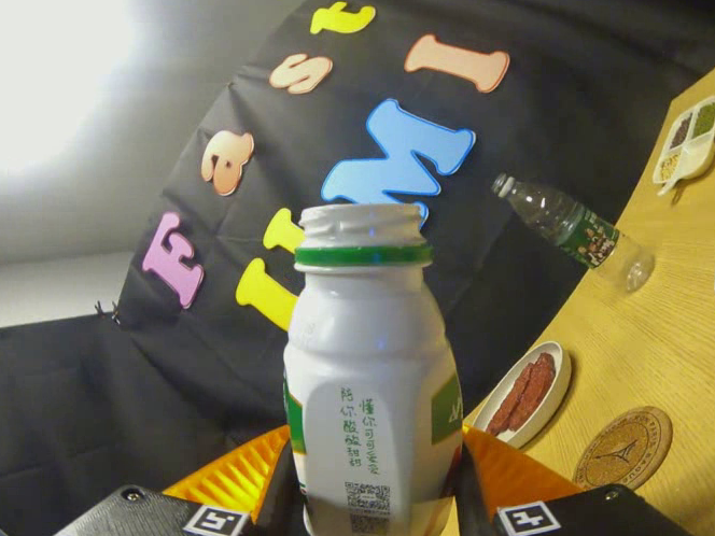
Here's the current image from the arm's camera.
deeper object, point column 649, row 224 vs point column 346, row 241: point column 649, row 224
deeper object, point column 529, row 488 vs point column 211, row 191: point column 211, row 191
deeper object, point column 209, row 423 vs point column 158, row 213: point column 158, row 213
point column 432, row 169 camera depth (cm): 78.1
